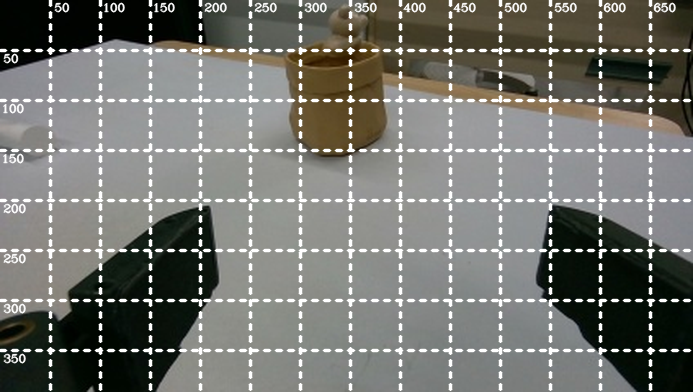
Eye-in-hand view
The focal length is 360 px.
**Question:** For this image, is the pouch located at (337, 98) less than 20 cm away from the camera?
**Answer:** no

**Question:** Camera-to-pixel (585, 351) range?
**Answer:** 16.1 cm

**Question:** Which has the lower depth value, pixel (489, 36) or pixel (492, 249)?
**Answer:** pixel (492, 249)

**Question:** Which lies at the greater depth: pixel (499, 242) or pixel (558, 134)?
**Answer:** pixel (558, 134)

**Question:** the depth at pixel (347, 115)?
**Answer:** 27.4 cm

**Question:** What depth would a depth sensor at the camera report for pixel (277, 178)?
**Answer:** 27.3 cm

